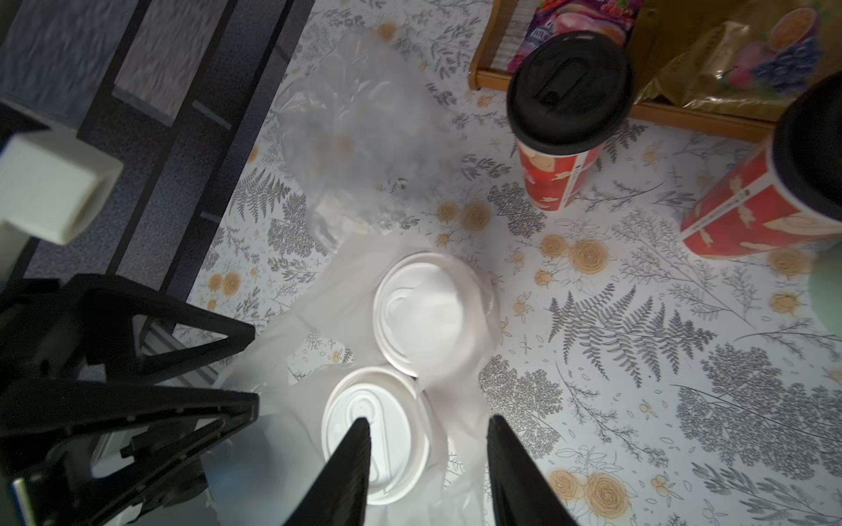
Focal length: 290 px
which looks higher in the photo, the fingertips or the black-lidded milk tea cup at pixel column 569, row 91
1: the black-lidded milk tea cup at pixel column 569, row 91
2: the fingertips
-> 1
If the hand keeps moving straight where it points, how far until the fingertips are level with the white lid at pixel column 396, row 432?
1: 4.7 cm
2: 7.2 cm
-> 2
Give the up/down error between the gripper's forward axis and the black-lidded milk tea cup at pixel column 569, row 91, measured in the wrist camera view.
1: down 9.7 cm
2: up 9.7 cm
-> 2
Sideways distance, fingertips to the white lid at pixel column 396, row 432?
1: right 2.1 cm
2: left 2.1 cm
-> 2
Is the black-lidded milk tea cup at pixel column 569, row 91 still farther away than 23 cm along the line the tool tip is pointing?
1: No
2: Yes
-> 1
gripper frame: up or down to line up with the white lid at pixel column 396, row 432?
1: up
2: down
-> 2
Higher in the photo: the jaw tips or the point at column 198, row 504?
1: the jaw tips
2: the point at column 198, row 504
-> 1
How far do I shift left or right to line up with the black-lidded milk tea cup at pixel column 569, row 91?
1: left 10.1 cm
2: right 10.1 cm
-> 2
